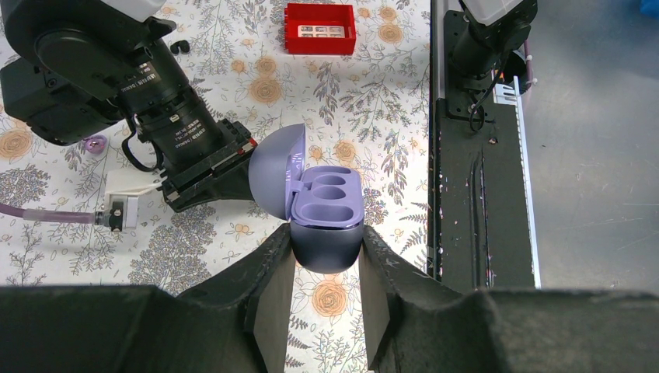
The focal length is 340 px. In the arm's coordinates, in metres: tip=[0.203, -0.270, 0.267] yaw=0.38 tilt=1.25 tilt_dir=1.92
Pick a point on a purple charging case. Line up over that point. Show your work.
Purple charging case: pixel (312, 197)
Where the gripper would land: (326, 232)
Gap right in the picture ~ -0.007 m
Gap up in the picture ~ 0.006 m
Picture right, in the arm's axes = (cos(yaw), sin(yaw)) = (cos(0.38), sin(0.38)) = (0.929, 0.371)
Picture up, in the arm's axes = (-sin(yaw), cos(yaw)) = (-0.371, 0.929)
Move = gap right * picture right + gap up * picture up = -0.007 * (0.929, 0.371) + 0.006 * (-0.371, 0.929) = (-0.009, 0.003) m
Target = tip + move = (0.203, -0.270) + (-0.009, 0.003) = (0.194, -0.267) m
Length of the move = sqrt((-0.009)**2 + 0.003**2) = 0.009 m
Lined up before the move (within 0.02 m)? 0.009 < 0.02, so yes
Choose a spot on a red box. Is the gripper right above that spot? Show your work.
Red box: pixel (339, 44)
Where the gripper would land: (326, 232)
Gap right in the picture ~ 0.033 m
Gap up in the picture ~ 0.334 m
Picture right, in the arm's axes = (cos(yaw), sin(yaw)) = (cos(0.38), sin(0.38)) = (0.929, 0.371)
Picture up, in the arm's axes = (-sin(yaw), cos(yaw)) = (-0.371, 0.929)
Move = gap right * picture right + gap up * picture up = 0.033 * (0.929, 0.371) + 0.334 * (-0.371, 0.929) = (-0.093, 0.323) m
Target = tip + move = (0.203, -0.270) + (-0.093, 0.323) = (0.110, 0.053) m
Length of the move = sqrt((-0.093)**2 + 0.323**2) = 0.336 m
Lined up (within 0.02 m)? 0.336 >= 0.02, so no
